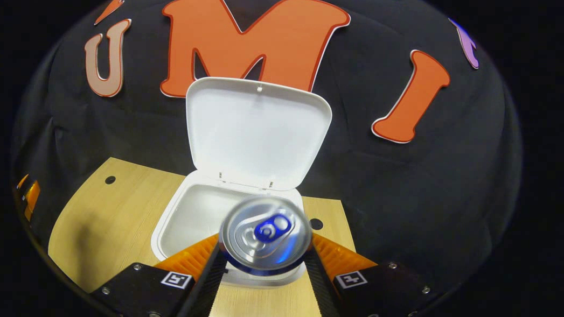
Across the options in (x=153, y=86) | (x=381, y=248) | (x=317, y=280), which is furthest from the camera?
(x=381, y=248)

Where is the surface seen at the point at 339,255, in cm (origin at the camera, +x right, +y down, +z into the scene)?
(4.2, 7.5, 9.8)

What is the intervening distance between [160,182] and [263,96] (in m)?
0.570

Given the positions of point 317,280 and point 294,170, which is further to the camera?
point 294,170

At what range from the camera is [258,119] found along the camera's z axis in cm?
21.3

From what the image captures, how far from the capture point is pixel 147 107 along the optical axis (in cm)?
33.4

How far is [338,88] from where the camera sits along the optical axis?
1.013 feet

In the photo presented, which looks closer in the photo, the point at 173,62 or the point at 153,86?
the point at 173,62

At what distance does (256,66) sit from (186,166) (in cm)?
43.7

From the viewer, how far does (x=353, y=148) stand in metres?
0.427

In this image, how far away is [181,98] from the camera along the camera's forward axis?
1.050 ft

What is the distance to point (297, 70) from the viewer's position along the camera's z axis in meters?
0.277

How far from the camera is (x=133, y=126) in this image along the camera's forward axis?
379mm

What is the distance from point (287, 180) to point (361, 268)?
0.737ft

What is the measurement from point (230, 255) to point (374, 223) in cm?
69.6

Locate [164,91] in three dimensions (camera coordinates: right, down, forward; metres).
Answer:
(-0.261, -0.176, 0.295)

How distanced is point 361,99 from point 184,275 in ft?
1.332

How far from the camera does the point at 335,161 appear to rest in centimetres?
46.7

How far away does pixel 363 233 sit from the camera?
0.623 m

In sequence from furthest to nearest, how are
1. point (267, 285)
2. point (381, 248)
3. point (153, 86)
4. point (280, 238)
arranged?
point (381, 248), point (153, 86), point (267, 285), point (280, 238)

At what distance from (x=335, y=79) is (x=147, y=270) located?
15.31 inches

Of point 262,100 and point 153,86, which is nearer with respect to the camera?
point 262,100

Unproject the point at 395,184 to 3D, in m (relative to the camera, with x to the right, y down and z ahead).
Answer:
(0.413, 0.100, 0.517)
